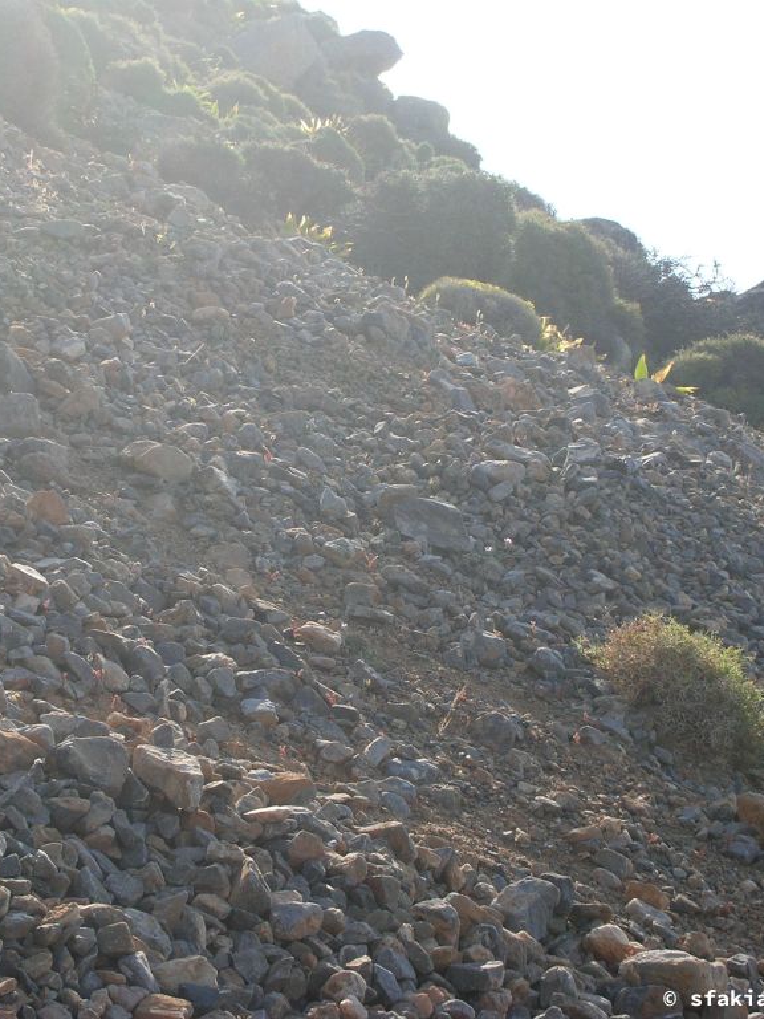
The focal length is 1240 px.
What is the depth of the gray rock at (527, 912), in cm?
466.8
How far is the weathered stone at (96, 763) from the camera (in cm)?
428.5
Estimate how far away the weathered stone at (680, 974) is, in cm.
443.0
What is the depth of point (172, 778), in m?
4.328
